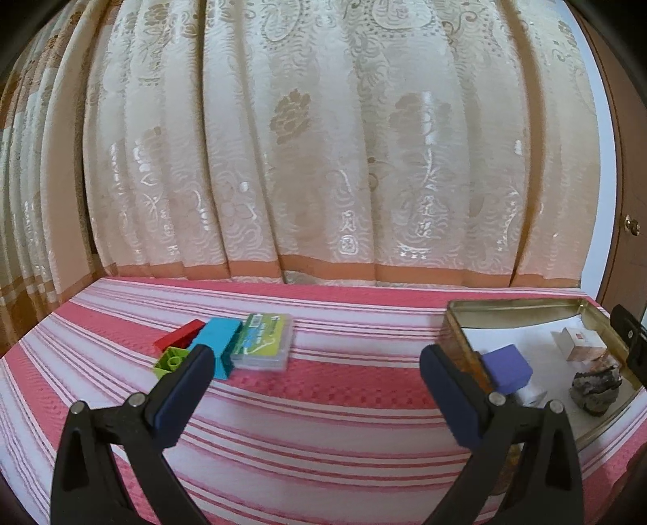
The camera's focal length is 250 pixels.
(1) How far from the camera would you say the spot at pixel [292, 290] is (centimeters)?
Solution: I'd say 38.4 centimeters.
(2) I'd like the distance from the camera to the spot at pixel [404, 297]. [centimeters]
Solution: Somewhere near 35.5 centimeters.
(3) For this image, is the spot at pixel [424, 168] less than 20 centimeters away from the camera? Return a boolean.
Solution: false
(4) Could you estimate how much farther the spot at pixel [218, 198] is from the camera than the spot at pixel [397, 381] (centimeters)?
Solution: Just about 13.0 centimeters.
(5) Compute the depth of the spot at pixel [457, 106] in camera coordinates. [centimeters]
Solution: The depth is 24.6 centimeters.
